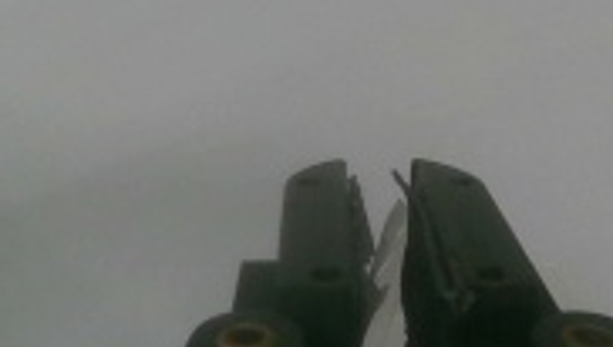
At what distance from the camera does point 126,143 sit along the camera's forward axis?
173mm

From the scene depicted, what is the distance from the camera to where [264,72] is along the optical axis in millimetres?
182

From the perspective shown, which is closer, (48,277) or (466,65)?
(48,277)

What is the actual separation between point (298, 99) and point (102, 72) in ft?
0.161

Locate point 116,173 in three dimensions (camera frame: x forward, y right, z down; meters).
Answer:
(0.170, -0.044, 0.000)

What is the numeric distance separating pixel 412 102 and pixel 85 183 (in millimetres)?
80

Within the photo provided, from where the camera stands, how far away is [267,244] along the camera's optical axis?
0.533 feet

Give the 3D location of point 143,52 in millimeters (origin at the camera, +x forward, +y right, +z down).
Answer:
(184, -41, -30)

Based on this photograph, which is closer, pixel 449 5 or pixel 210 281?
pixel 210 281

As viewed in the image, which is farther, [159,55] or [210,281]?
[159,55]

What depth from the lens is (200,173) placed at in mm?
170

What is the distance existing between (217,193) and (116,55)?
0.047 meters

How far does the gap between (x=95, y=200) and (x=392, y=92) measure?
0.246 feet

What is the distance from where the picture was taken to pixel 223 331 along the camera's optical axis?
0.244 feet

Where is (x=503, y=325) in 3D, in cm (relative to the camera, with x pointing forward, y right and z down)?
(7.8, 2.1, 1.6)

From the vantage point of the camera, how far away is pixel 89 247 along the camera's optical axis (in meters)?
0.162

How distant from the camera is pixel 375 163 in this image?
172 millimetres

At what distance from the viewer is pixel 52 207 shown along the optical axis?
16.6 centimetres

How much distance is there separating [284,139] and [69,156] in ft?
0.166

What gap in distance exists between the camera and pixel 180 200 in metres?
0.167

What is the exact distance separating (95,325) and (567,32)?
0.447ft
